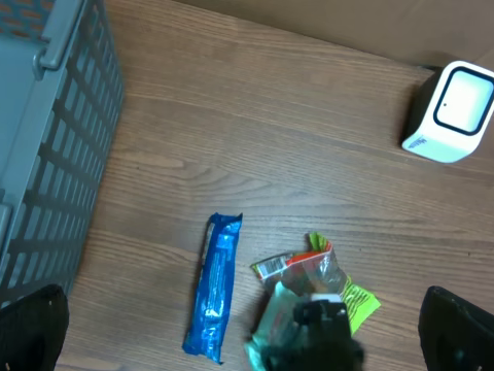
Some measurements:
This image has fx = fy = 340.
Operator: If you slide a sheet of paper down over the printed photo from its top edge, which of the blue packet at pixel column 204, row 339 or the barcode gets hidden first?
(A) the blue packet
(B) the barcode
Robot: (B)
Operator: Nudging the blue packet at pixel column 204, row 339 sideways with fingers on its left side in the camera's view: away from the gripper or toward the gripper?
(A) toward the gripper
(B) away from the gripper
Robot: (A)
